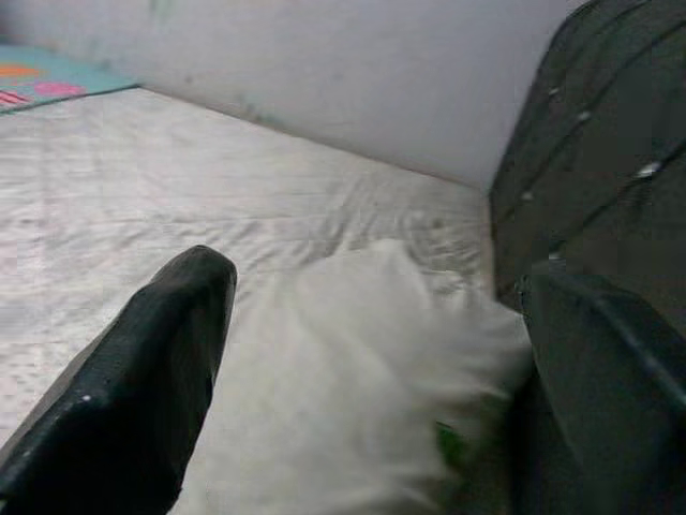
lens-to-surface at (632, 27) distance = 62.2 centimeters
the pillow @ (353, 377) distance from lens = 39.3 centimeters
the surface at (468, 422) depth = 42.3 centimeters
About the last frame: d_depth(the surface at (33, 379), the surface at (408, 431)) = 12.8 centimeters
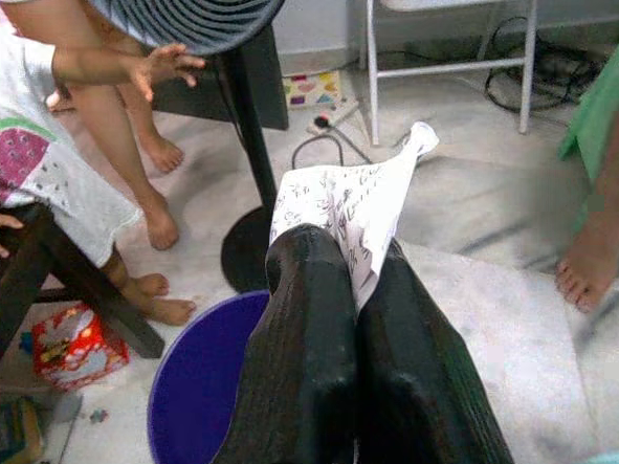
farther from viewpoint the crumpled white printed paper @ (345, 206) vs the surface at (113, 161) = the surface at (113, 161)
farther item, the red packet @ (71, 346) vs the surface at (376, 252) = the red packet @ (71, 346)
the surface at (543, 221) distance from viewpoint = 98.0 centimeters
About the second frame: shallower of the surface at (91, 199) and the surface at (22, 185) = the surface at (22, 185)
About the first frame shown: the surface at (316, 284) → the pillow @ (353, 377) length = 16.3 centimeters
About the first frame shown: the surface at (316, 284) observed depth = 53.3 centimeters
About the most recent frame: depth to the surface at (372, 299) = 6.8 centimeters
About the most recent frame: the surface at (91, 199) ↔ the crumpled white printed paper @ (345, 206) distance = 63.3 centimeters
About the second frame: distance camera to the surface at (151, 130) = 121.6 centimeters
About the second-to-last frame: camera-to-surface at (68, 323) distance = 57.9 centimeters
